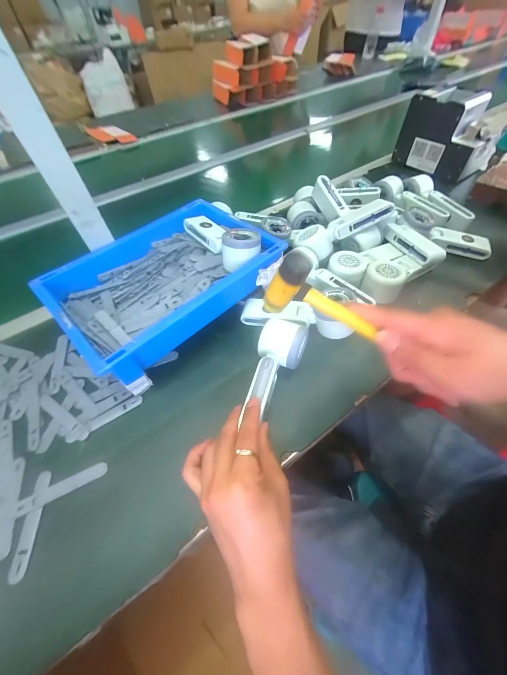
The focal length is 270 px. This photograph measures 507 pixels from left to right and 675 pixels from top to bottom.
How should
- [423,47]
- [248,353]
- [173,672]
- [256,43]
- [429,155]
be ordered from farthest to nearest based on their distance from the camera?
[423,47], [256,43], [429,155], [173,672], [248,353]

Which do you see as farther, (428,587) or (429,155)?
(429,155)

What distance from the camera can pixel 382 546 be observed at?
39.3cm

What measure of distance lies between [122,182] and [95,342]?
2.927 feet

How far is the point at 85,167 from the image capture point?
889mm

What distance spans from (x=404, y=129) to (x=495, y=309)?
47.2 centimetres

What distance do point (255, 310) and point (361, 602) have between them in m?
0.423

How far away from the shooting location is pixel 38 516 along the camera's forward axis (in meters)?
0.278

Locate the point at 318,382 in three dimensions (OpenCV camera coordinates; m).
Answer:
(0.087, 0.061, 0.368)

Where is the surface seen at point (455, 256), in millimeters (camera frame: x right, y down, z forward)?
(365, -147, 494)

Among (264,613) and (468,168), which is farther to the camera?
(468,168)

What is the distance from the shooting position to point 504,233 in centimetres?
54.1

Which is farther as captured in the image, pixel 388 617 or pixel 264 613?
pixel 388 617

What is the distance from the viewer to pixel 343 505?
473mm

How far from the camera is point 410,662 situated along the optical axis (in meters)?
0.328

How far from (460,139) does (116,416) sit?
35.23 inches

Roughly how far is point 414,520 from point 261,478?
31.2cm

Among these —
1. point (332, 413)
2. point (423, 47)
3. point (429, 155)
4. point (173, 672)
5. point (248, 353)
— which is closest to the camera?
point (332, 413)

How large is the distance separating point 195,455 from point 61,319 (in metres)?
0.229

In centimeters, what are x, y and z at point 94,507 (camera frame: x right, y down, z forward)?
(-16.5, 17.7, 28.5)

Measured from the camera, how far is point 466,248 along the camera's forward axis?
1.595ft

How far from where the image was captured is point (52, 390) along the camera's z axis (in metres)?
0.364

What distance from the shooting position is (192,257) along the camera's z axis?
0.418 m
